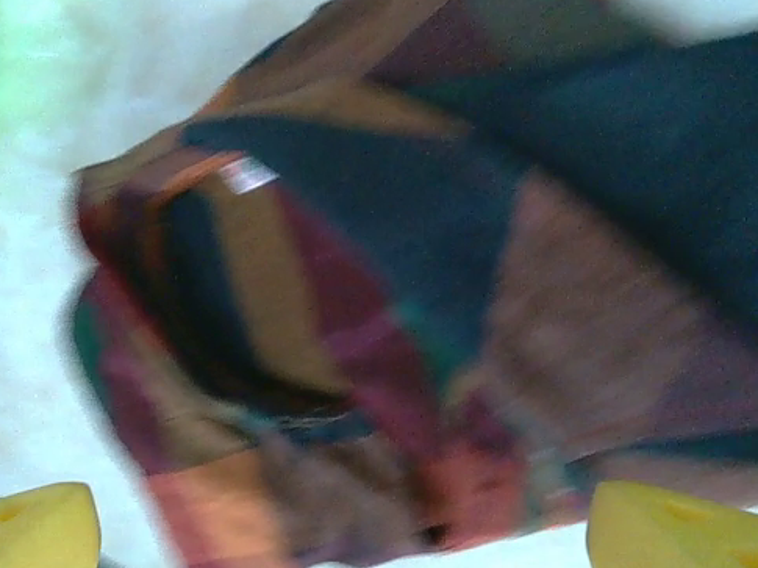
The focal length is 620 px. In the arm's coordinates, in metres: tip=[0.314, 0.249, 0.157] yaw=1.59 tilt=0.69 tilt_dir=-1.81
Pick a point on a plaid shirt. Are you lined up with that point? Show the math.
Plaid shirt: at (433, 307)
Spot straight below the gripper: (553, 338)
Gap right in the image ~ -0.028 m
Gap up in the image ~ 0.007 m
Image right, in the arm's axes = (cos(yaw), sin(yaw)) = (cos(1.59), sin(1.59)) = (-0.019, 1.000)
Image up, in the arm's axes = (-sin(yaw), cos(yaw)) = (-1.000, -0.019)
Move = gap right * image right + gap up * image up = -0.028 * (-0.019, 1.000) + 0.007 * (-1.000, -0.019) = (-0.006, -0.028) m
New position = tip + move = (0.314, 0.249) + (-0.006, -0.028) = (0.308, 0.221) m
Length of the move = sqrt((-0.006)**2 + (-0.028)**2) = 0.029 m
Lined up (within 0.02 m)? 0.029 >= 0.02, so no
